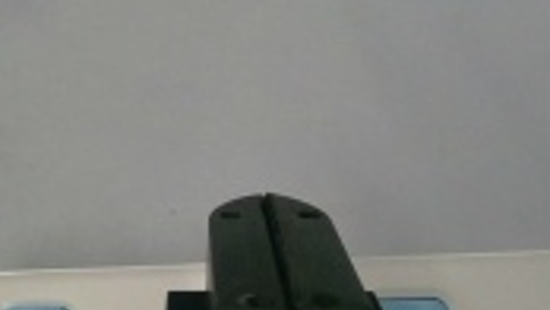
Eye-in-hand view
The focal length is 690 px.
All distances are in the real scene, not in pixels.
The distance separating the spot at pixel 232,30 and the spot at pixel 327,305 is roughly 16 cm.
Out of the spot at pixel 7,276 and the spot at pixel 232,30, the one further from the camera is the spot at pixel 232,30.
The camera sees the spot at pixel 327,305 at a depth of 7 cm.
Straight-line distance, the spot at pixel 273,134 to the spot at pixel 159,238: 5 cm.
The spot at pixel 194,134 has a depth from the camera of 20 cm.
The camera sees the spot at pixel 456,4 at a depth of 22 cm.
The spot at pixel 273,134 has a depth from the camera of 20 cm.
